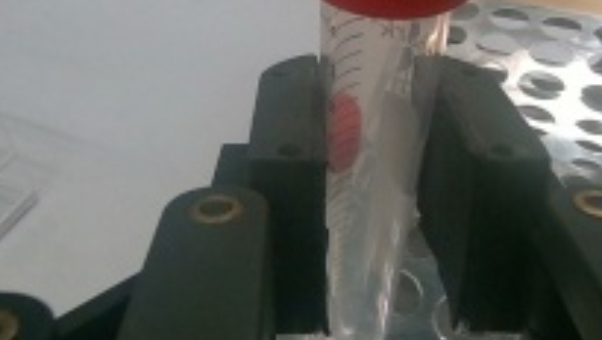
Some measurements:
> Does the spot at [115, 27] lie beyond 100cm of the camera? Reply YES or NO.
NO
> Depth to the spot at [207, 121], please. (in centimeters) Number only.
36.6
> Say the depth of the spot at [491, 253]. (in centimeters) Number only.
7.9
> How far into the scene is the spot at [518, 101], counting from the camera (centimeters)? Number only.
24.9
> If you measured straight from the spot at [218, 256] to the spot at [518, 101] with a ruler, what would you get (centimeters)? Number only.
21.0
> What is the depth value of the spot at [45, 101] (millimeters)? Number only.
390
